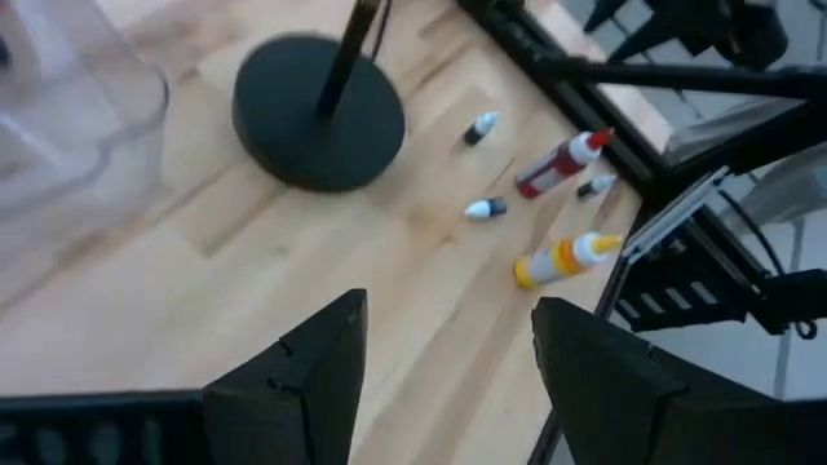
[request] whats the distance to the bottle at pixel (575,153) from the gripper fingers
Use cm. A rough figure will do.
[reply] 34 centimetres, roughly.
